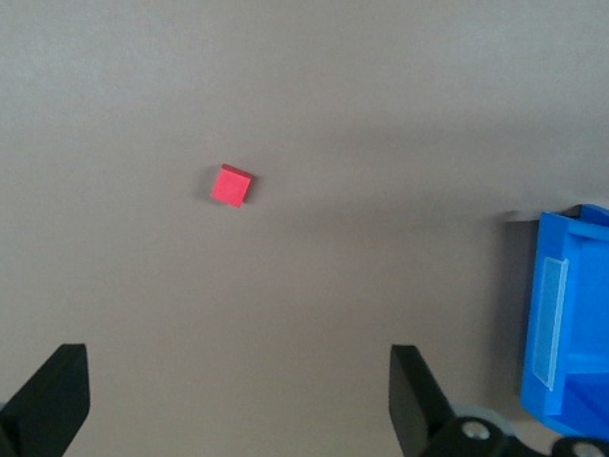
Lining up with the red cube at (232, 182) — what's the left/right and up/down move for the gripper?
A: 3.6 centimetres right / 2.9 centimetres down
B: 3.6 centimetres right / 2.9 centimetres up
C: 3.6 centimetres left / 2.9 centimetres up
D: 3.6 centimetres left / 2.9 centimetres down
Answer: C
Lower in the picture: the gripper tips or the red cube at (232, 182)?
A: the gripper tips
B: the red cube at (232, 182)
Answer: A
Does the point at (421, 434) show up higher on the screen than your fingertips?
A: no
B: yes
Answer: A
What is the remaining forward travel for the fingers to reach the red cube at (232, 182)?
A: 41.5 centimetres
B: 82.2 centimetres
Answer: A
